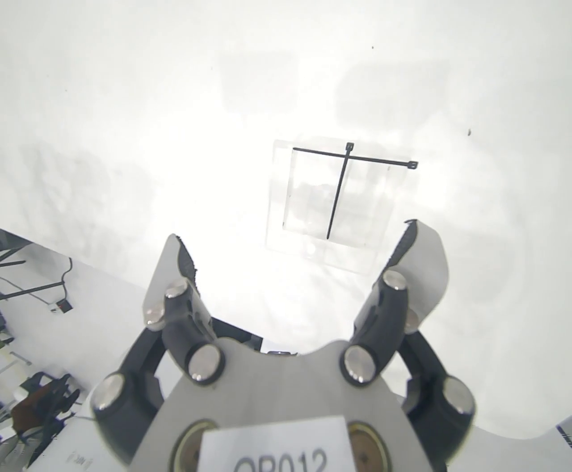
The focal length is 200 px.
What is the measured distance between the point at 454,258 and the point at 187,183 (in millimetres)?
286

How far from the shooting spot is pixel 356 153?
0.17 metres

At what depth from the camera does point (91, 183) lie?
0.908ft

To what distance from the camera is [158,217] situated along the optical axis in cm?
26.7

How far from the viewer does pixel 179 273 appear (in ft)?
0.29

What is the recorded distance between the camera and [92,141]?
0.811 feet

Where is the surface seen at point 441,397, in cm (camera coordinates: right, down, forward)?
(4.6, 5.6, 6.4)

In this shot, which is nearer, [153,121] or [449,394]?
[449,394]

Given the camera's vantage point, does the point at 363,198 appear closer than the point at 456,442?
No

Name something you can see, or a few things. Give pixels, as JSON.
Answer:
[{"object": "clear square tray", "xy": [277, 196]}]

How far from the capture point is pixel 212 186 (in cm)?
22.5

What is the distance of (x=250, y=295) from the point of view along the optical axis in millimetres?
265

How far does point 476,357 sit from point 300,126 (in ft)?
0.93

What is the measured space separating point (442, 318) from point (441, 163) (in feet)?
0.49

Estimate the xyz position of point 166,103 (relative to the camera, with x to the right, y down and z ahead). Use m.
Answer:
(-0.134, -0.120, 0.202)

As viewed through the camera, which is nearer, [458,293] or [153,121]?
[458,293]

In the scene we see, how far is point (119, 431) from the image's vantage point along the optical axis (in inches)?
2.19

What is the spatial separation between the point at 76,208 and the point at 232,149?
0.981 feet
